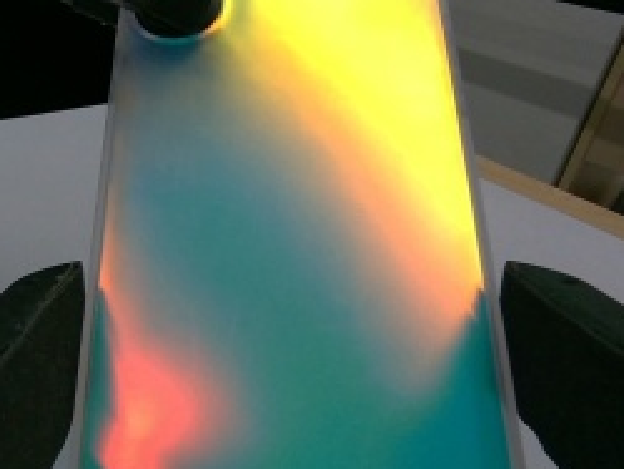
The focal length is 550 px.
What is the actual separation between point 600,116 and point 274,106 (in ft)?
4.794

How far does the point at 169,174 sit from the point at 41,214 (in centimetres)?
25.3

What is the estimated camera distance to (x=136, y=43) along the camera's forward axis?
108 mm

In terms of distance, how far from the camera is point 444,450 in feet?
0.255

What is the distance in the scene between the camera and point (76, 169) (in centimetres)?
36.3

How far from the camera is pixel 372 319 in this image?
8.6cm

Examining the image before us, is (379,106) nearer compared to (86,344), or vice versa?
(86,344)

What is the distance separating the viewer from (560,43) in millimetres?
1361

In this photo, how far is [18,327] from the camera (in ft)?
0.206

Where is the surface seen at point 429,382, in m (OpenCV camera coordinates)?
(0.017, 0.022, 0.082)

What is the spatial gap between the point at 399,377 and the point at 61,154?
36.4cm

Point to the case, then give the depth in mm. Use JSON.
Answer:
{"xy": [279, 337], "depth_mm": 83}

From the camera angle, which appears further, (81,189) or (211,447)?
(81,189)

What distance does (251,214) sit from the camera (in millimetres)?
92

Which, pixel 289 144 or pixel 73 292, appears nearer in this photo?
pixel 73 292

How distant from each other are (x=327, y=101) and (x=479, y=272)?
4.1 centimetres

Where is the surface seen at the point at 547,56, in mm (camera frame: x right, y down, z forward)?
(550, -420, 1384)

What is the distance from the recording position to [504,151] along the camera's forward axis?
1.521 metres
